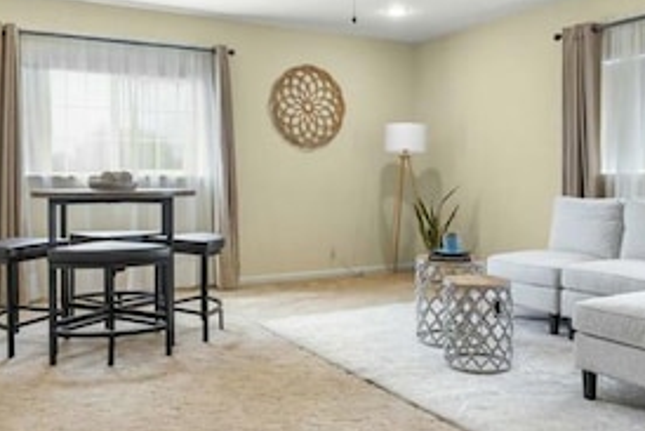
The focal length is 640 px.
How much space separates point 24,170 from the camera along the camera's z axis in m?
4.94

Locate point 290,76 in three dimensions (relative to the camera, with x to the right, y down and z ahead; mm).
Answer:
(-310, -1372, 6221)

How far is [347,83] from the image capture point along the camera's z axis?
6.58m

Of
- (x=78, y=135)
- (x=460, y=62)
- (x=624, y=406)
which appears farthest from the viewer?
(x=460, y=62)

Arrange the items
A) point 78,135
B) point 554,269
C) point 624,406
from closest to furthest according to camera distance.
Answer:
point 624,406 < point 554,269 < point 78,135

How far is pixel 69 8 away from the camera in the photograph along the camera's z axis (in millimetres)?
5136

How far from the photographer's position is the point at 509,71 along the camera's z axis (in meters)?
5.82

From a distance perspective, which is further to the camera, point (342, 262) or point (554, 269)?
point (342, 262)

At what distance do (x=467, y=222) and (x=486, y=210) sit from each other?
278mm

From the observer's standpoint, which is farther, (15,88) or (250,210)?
(250,210)

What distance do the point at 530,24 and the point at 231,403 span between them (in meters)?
4.32

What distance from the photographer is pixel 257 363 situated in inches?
138

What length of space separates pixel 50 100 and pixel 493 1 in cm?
373

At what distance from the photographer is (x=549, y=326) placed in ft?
14.1

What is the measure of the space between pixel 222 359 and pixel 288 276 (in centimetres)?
273

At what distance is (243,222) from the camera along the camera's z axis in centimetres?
608

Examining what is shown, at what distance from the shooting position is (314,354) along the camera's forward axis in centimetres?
369

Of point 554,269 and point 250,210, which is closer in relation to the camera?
point 554,269

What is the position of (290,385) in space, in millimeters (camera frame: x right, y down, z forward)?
(-153, 808, 3158)

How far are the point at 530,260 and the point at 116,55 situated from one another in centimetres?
367

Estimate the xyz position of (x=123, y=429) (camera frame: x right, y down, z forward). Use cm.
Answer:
(-79, 84, 260)

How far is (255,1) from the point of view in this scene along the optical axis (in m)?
5.27

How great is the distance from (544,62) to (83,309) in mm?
4174
